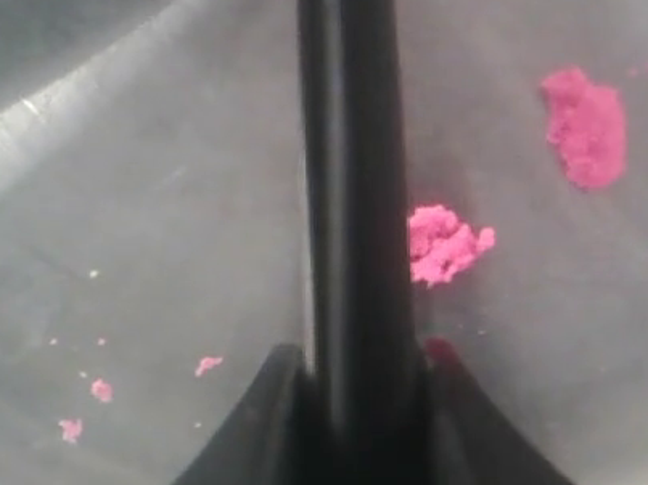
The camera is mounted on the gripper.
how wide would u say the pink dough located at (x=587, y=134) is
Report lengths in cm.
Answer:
1.4 cm
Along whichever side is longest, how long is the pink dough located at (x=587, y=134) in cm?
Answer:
2.2 cm
